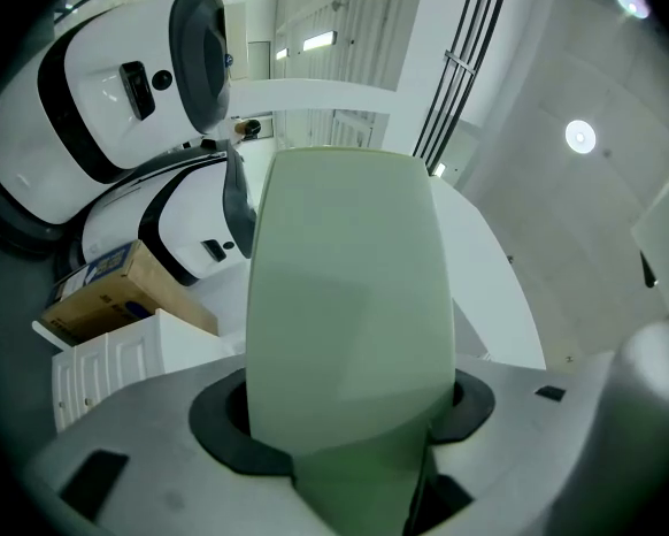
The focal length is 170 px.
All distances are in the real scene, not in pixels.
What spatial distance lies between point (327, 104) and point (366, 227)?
146.9 cm

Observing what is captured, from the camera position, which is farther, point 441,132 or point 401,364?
point 441,132

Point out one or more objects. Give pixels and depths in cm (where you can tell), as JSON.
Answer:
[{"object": "board", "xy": [347, 300], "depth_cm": 7.0}, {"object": "cardboard box", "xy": [117, 296]}]

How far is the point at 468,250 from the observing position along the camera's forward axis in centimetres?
143.1

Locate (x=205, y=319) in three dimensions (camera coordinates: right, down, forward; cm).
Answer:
(-61.9, 24.8, 71.5)

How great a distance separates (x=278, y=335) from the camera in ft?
0.22

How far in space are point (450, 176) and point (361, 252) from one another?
15.368 feet

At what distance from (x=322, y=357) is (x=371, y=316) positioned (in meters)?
0.03

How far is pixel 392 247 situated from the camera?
0.249ft

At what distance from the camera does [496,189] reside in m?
2.76

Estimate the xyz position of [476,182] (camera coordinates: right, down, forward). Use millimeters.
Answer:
(3037, -1829, 2819)

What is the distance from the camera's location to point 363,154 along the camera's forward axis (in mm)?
87

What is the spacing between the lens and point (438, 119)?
5.062 ft

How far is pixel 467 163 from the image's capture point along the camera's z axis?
8.692ft

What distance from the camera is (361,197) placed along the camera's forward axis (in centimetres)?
8.1

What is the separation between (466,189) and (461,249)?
8.641 ft

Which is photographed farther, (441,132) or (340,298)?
(441,132)
